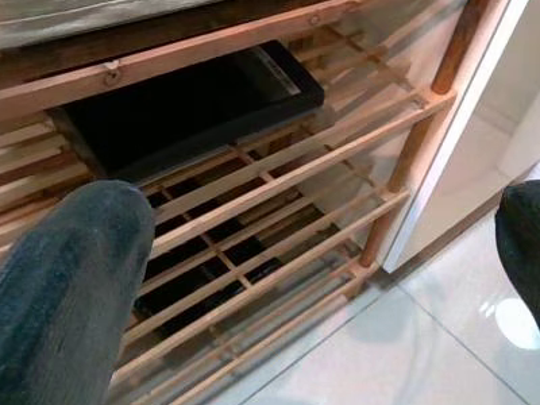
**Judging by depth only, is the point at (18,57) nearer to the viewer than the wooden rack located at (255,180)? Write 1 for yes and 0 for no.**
1

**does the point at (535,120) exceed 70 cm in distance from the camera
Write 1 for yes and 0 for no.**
1

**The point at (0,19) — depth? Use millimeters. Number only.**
254

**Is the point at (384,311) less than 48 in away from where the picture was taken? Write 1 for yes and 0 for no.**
1

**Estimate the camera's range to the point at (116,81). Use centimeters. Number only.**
30.7

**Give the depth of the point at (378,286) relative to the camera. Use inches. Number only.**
39.7

